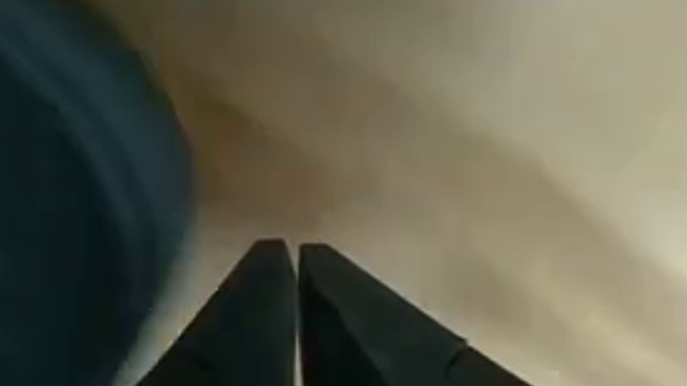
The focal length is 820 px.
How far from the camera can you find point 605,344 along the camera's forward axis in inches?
4.96

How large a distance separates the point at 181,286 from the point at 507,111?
0.053m

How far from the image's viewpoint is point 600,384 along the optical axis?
0.129m

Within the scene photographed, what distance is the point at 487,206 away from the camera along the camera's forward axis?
0.384ft

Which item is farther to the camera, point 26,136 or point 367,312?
point 26,136

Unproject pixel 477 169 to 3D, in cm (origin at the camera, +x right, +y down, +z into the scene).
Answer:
(1.8, -0.3, 11.5)

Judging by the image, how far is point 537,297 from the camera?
0.403 ft

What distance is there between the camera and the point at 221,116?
0.111 metres

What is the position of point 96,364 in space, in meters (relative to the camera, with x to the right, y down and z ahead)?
(-0.038, 0.026, 0.124)

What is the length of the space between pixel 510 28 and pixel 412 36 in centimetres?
1.2

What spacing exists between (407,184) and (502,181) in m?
0.013

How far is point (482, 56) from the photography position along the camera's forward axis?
108 millimetres

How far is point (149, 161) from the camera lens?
0.112 metres

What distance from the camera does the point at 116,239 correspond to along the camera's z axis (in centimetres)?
11.7

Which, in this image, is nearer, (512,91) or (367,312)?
(367,312)

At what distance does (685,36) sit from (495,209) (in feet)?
0.107

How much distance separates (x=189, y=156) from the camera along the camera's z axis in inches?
4.45

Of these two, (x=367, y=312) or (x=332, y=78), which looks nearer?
(x=367, y=312)

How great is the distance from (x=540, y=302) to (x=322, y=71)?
46 millimetres

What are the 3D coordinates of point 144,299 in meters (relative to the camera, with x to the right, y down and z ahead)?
(-0.030, 0.016, 0.119)

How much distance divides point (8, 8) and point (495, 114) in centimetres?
6.6
